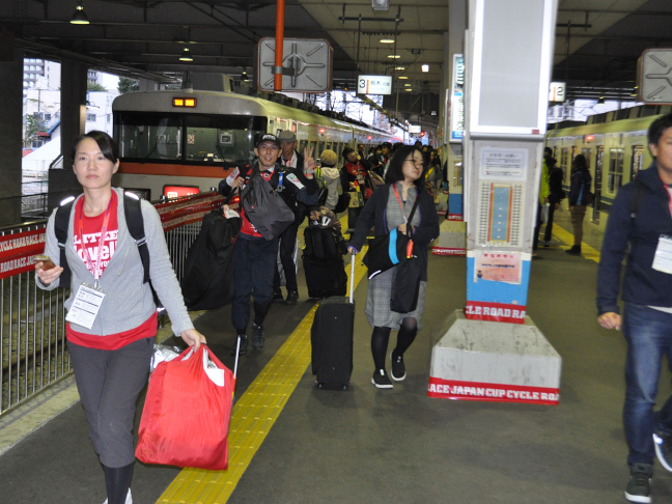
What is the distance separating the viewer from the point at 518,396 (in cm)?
547

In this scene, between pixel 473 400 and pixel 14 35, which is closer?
pixel 473 400

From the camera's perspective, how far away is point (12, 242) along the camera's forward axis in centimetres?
466

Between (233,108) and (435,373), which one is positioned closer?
(435,373)

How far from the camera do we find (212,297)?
5918 millimetres

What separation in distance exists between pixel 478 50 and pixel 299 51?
4.35m

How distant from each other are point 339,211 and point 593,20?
912cm

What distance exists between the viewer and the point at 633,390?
3.93 m

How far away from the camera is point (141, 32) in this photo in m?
25.8

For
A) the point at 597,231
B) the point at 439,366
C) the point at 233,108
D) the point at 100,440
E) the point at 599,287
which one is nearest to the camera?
the point at 100,440

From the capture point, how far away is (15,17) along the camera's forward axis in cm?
1945

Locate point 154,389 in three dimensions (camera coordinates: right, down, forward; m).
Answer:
(-0.75, 0.57, 3.32)

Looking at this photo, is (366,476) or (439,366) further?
(439,366)

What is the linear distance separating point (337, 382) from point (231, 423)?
94 centimetres

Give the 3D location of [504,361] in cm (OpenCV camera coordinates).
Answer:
(114, 74, 542)

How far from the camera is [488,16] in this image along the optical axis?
530cm

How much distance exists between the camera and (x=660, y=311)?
3.82m

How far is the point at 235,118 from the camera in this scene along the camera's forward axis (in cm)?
1289

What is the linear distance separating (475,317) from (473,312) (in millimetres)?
41

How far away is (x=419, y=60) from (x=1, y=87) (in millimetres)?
13641

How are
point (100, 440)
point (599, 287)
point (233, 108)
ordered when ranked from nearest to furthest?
point (100, 440) < point (599, 287) < point (233, 108)

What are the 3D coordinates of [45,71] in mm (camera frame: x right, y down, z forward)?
(-25796, -16047, 71213)

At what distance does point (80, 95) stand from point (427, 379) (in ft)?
103
